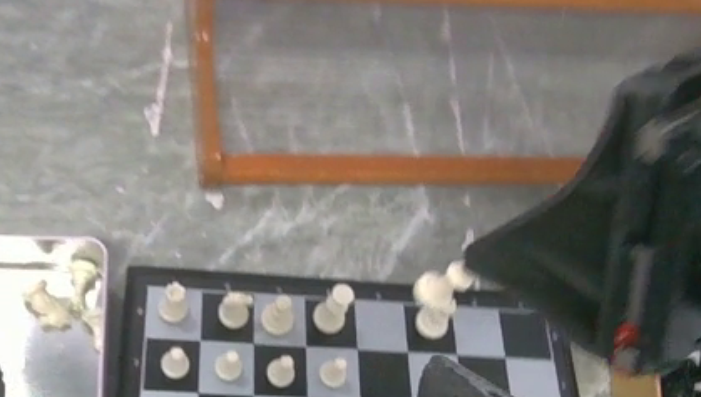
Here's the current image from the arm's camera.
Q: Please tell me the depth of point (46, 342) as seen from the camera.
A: 39.7 cm.
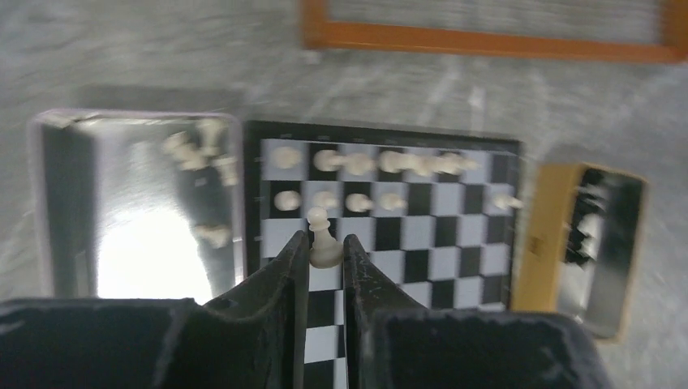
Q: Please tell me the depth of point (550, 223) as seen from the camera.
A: 36.9 cm.
